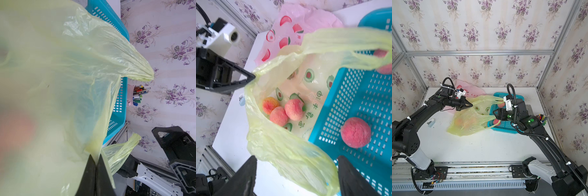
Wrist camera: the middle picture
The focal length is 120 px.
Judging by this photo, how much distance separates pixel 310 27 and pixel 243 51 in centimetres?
51.8

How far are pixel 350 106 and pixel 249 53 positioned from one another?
76.8cm

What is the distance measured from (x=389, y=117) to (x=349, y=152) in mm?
121

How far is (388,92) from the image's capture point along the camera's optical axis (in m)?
0.28

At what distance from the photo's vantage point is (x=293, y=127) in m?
0.40

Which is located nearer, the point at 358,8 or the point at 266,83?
the point at 266,83

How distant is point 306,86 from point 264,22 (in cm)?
52.8

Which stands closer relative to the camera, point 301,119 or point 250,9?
point 301,119

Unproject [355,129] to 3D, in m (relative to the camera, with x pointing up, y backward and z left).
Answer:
(-0.063, -0.246, -0.132)

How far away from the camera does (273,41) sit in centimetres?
54.1

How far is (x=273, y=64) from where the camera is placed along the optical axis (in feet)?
0.79

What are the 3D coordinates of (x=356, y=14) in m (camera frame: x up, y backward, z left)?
(0.282, -0.407, -0.224)

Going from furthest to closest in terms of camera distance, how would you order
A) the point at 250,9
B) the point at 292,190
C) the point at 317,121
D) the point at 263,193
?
the point at 250,9 > the point at 263,193 > the point at 292,190 > the point at 317,121

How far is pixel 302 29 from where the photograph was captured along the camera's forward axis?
49.5cm

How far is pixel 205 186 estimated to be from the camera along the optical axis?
40.2cm

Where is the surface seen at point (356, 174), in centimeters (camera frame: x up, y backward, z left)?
(-4.5, -7.2, -3.9)

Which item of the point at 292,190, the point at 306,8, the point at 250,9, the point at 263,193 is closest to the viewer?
the point at 292,190

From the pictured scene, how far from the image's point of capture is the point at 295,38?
1.660 feet

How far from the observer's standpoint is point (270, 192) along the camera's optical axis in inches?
14.75

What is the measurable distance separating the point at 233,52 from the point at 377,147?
84.0cm

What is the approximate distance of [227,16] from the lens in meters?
0.68

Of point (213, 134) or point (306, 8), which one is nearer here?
point (306, 8)

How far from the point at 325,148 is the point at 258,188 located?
0.987 ft
